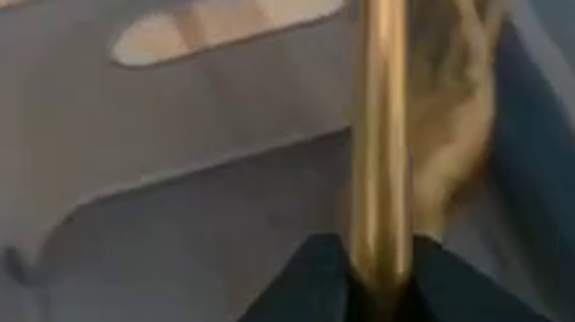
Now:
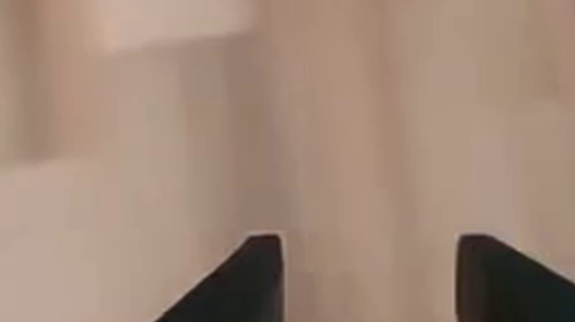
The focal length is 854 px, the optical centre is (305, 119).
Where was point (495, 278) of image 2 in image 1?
on the gripper
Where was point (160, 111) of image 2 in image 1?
out of view
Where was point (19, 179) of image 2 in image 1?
out of view
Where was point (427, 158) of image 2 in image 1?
out of view
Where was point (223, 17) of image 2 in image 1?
out of view
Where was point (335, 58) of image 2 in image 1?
out of view
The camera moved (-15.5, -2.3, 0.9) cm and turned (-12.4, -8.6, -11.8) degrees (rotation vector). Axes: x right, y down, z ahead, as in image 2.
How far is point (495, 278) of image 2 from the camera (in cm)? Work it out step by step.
Same point in image 1: it moves with the camera, so can't triangulate
Depth by eye ~ 9.3 cm
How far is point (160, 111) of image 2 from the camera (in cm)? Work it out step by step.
Same point in image 1: out of view, so can't triangulate
Depth by eye ~ 21.5 cm
